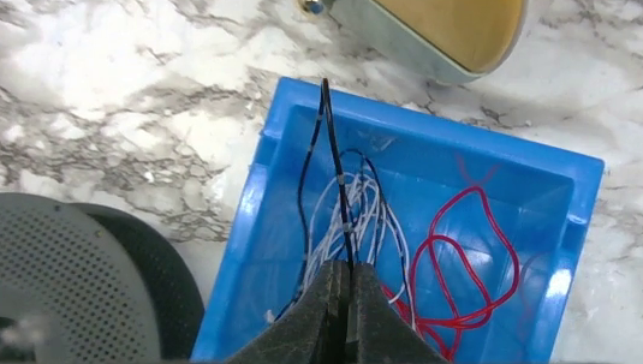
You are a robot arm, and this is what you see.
Q: Tell me whether point [292, 13] is closer to the camera than point [499, 317].
A: No
Q: Point [123, 91] is how far from the camera (cm)?
A: 39.3 centimetres
Q: Of point [6, 256] and point [355, 278], which is a longer way from the camera?
A: Point [6, 256]
